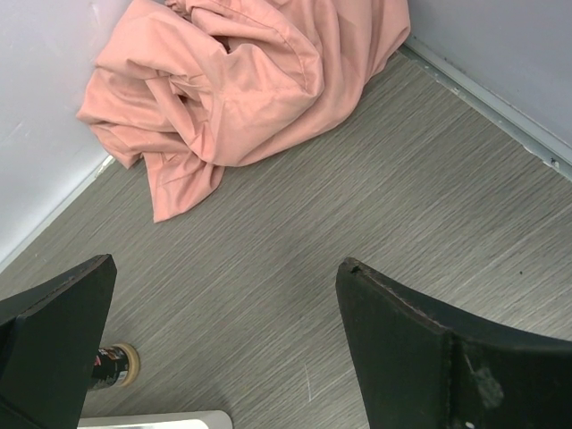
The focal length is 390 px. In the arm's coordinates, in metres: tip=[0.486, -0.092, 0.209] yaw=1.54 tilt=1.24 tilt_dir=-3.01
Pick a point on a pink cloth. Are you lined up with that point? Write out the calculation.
Pink cloth: pixel (230, 76)
Spot straight below the gripper: (329, 310)
Gap right in the image ~ -0.038 m
Gap up in the image ~ 0.166 m
Image right, in the arm's axes = (cos(yaw), sin(yaw)) = (cos(1.54), sin(1.54)) = (0.031, 1.000)
Image up, in the arm's axes = (-sin(yaw), cos(yaw)) = (-1.000, 0.031)
Move = gap right * image right + gap up * image up = -0.038 * (0.031, 1.000) + 0.166 * (-1.000, 0.031) = (-0.167, -0.033) m
Goal = tip + move = (0.486, -0.092) + (-0.167, -0.033) = (0.319, -0.125) m
Length of the move = sqrt((-0.167)**2 + (-0.033)**2) = 0.170 m
Lined up (within 0.02 m)? 0.170 >= 0.02, so no
